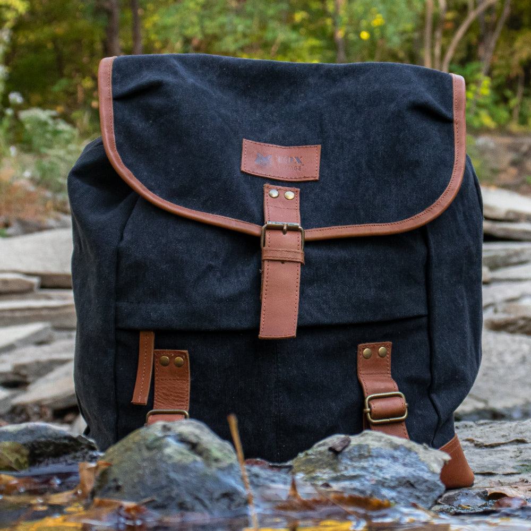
Distance of the point at 458,166 from the lens, in mm?
Answer: 791 millimetres.
Distance of the black canvas backpack @ 279,252 from the lens, in mm?
Answer: 750 millimetres.
Distance of the canvas flap from the lens, in mm?
Answer: 820 millimetres.
Distance of the brass buckle @ 283,230 from the lens, in mm?
Answer: 756 millimetres.
Distance of the rock @ 375,468 from the lens, in mm?
Answer: 616 millimetres.
Distance of the point at 457,324 from the lens, in mm?
Answer: 805 millimetres.
How far apart, point to point, are the canvas flap @ 290,112 and the rock @ 375,468, in mm?
Answer: 346 millimetres.
What distance separates the point at 243,231 from the camera, in mm?
Answer: 758 millimetres.
